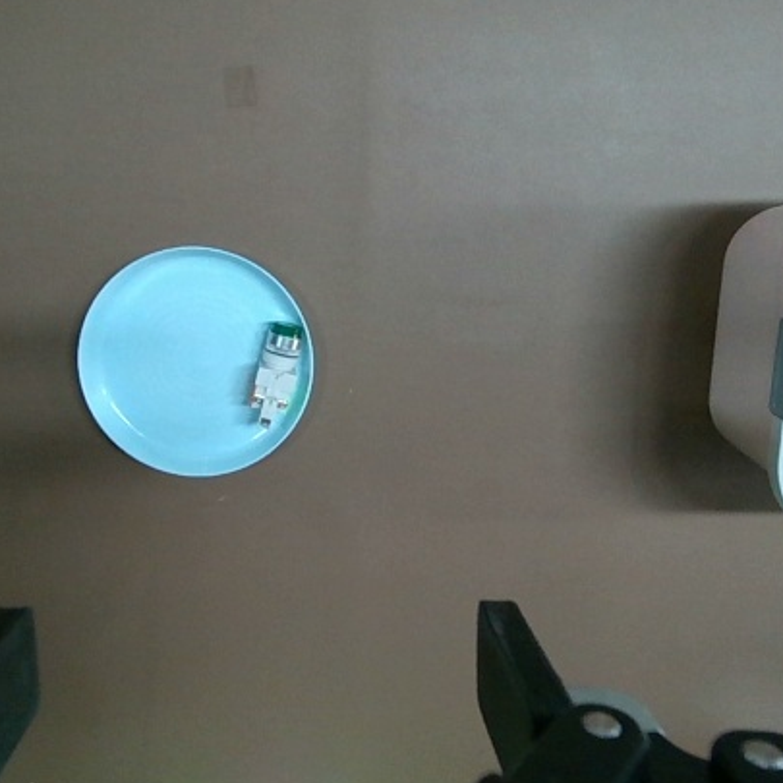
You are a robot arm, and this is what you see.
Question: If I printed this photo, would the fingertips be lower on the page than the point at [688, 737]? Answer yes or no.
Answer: no

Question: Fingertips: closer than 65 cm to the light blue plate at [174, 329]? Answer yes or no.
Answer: yes

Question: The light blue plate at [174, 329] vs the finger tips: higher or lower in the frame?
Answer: higher

